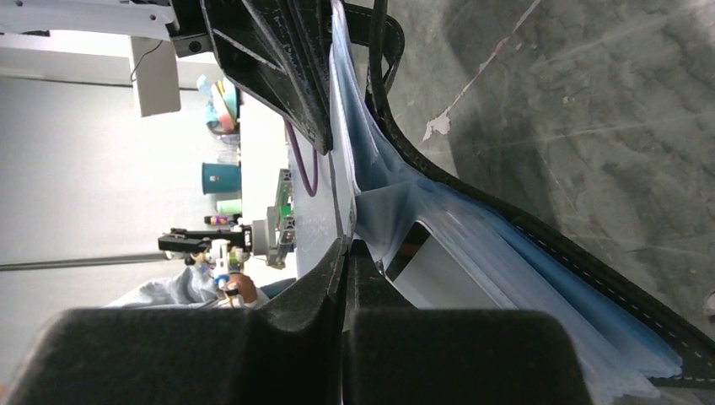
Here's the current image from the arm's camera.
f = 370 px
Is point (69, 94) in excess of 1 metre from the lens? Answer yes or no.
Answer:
yes
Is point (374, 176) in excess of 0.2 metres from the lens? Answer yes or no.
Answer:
no
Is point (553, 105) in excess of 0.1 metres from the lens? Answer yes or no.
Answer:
yes
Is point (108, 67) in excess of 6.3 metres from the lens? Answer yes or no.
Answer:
no
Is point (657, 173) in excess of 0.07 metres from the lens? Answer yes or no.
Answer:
yes
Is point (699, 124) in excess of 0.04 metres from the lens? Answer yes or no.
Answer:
yes
